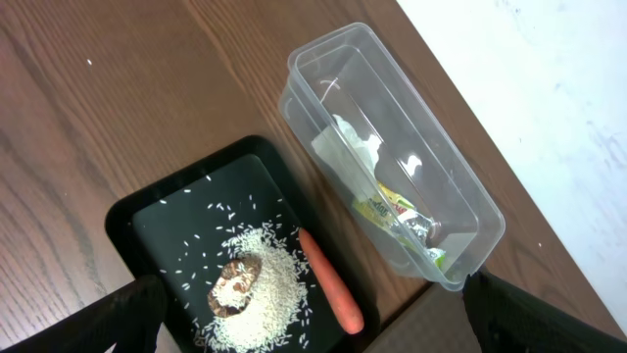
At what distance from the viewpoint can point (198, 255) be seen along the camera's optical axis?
1.145 feet

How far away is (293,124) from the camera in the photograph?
414 millimetres

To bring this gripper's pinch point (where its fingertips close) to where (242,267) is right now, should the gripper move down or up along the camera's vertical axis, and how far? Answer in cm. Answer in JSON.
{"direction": "down", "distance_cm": 6.3}

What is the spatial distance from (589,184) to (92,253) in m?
0.681

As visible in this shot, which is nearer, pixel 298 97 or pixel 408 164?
pixel 298 97

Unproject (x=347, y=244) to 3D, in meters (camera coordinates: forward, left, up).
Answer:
(0.418, -0.041, -0.088)

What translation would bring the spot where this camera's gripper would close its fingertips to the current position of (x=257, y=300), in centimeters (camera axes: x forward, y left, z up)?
(25.3, 6.4, -10.2)

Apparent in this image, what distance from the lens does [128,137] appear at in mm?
353

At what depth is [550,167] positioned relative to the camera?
1.733 ft

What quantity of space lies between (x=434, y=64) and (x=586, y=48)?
21.8 centimetres

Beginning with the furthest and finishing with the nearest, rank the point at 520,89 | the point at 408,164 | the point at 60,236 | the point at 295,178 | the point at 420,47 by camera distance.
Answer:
the point at 420,47 > the point at 520,89 > the point at 408,164 > the point at 295,178 > the point at 60,236

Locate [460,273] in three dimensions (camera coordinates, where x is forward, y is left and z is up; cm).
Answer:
(36.6, -16.8, -11.1)

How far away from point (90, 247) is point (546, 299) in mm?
664

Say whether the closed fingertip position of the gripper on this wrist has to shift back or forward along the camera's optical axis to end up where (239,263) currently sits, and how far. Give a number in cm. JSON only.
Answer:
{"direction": "forward", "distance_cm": 24.7}

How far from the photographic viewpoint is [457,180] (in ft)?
1.372

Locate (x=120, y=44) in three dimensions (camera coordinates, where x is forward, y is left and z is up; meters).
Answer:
(0.376, 0.233, 0.158)

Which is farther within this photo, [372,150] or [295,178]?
[372,150]

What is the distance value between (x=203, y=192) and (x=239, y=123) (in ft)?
0.330

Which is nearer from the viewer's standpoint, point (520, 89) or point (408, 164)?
point (408, 164)

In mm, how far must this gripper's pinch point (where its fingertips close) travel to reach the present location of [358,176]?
270

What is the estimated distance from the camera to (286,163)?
0.416 m

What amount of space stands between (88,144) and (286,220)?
0.761 ft

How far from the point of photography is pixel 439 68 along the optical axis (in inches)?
22.87

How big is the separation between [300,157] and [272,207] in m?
0.079

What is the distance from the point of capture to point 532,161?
54.5 centimetres

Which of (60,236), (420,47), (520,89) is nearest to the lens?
(60,236)

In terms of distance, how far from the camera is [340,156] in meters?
0.364
